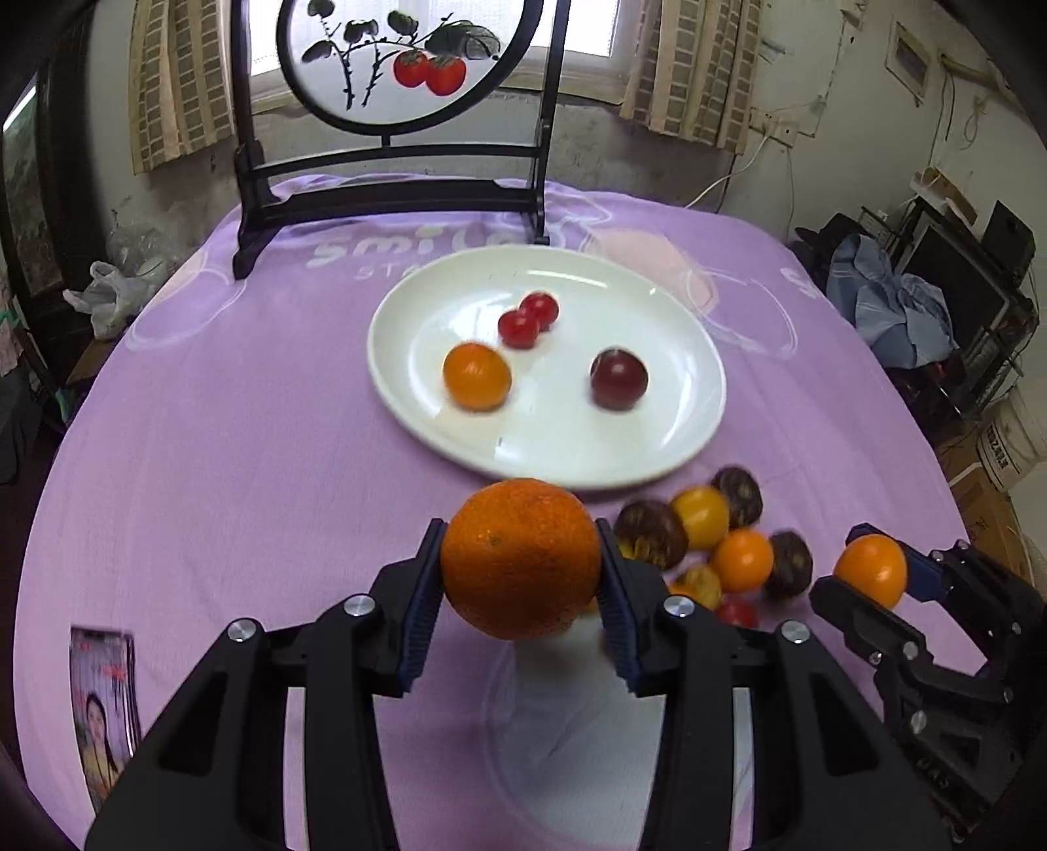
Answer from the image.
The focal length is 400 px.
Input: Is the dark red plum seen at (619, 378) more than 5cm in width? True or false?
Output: false
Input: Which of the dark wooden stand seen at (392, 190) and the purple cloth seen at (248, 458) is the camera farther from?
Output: the dark wooden stand
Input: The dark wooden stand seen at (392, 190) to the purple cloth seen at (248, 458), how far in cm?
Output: 33.6cm
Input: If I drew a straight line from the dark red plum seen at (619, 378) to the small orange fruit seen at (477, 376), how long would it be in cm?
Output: 8.9cm
